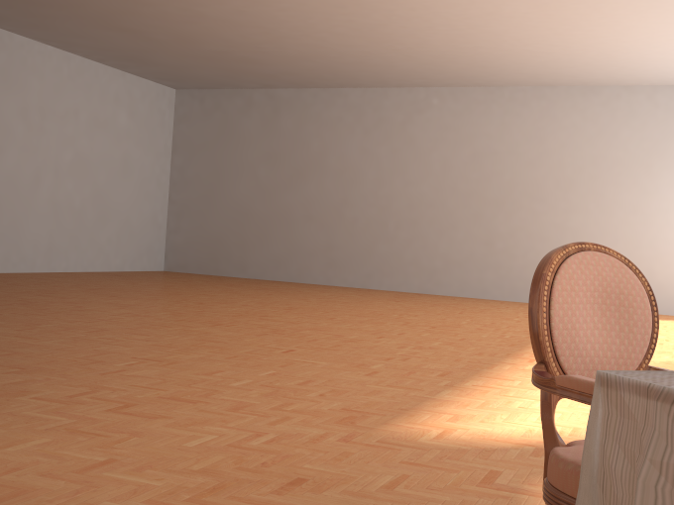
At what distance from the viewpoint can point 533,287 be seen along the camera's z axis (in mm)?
2247

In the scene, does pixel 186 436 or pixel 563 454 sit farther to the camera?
pixel 186 436

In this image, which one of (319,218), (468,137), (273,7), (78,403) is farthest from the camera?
(319,218)

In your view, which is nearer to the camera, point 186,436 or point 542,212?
point 186,436

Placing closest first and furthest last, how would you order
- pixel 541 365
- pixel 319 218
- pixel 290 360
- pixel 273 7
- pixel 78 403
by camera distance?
pixel 541 365
pixel 78 403
pixel 290 360
pixel 273 7
pixel 319 218

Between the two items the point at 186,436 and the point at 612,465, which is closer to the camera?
the point at 612,465

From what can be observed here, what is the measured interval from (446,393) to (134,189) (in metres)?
13.5

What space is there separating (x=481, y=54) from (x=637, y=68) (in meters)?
2.60

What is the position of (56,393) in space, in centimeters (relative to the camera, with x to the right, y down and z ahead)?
(-146, 74, 454)

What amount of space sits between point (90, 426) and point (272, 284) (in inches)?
502

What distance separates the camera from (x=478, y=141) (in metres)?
16.7

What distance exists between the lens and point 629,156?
1576 centimetres

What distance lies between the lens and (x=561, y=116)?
1618 cm

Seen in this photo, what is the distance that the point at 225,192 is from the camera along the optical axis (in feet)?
61.1

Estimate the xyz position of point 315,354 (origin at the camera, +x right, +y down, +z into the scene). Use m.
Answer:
(-0.17, 0.80, 6.84)

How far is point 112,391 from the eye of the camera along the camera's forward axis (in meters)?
4.71

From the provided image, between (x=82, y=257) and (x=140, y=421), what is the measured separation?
13.0 meters

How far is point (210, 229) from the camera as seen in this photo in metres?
18.8

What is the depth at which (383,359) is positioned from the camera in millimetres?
6836

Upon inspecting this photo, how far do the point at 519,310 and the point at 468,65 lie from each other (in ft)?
13.8

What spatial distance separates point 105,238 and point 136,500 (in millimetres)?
14791

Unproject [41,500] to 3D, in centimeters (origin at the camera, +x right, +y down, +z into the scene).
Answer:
(-95, 79, 278)

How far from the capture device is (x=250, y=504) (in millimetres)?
2918
